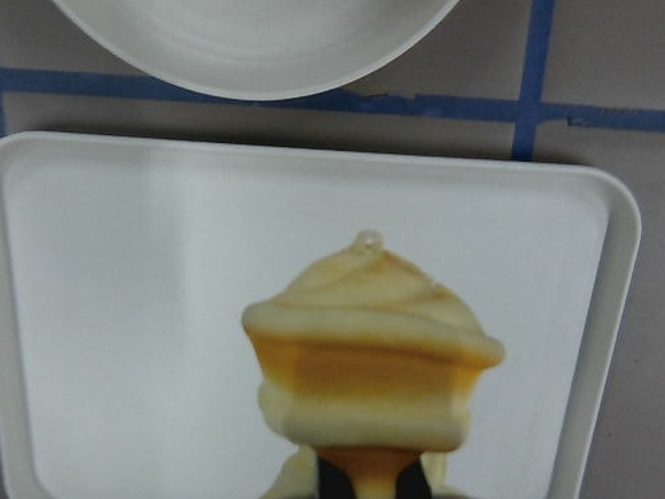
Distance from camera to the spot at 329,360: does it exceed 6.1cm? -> yep
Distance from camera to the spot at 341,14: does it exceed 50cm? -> nope
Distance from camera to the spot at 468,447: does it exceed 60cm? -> nope
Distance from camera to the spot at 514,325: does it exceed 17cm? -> yep
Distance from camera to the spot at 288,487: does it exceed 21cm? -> nope
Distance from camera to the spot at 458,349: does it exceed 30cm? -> nope
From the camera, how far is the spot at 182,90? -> 27.4cm
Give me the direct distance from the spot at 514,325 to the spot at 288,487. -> 18.9cm
